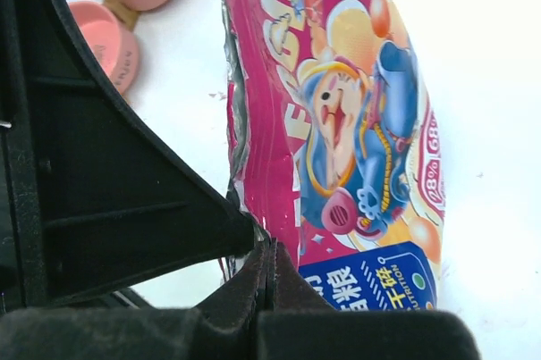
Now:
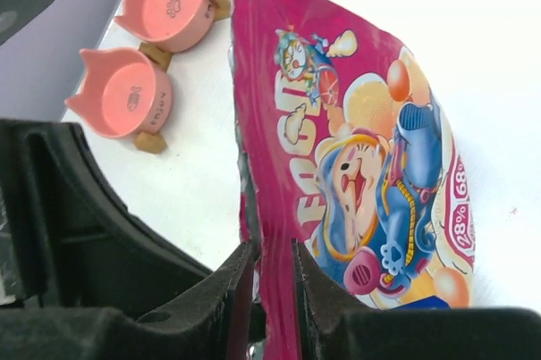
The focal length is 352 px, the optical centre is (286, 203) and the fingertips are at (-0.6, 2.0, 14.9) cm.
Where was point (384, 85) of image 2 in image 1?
[367, 16]
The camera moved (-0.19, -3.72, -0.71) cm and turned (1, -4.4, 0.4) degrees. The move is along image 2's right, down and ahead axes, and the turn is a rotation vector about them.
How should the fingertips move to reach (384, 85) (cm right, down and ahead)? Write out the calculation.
In image 1: (367, 16)
Lens distortion: small
With the camera's turn undone = (367, 16) rotated by (-1, 4.4, -0.4) degrees = (394, 19)
Disparity in y = 19 - 85 = -66 px
Pixels from centre = 19 - 203 = -184 px
Depth = (focal length · move down - pixels from centre · move ahead) / disparity = (352 · (-3.72) - (-184) · (-0.71)) / (-66) = (-1309.44 - 130.64) / (-66) = -1440.08 / (-66) = 21.8 cm
Right of the camera = (x - centre x) · depth / focal length = (384 - 286) · 21.8 / 352 = 6.1 cm
Down from the camera = (y - centre y) · depth / focal length = (85 - 203) · 21.8 / 352 = -7.3 cm
From the fingertips = (right, down, depth) - fingertips = (6.1, -7.3, 21.8) - (-0.6, 2.0, 14.9) = (6.7, -9.3, 6.9) cm
Between the fingers? no
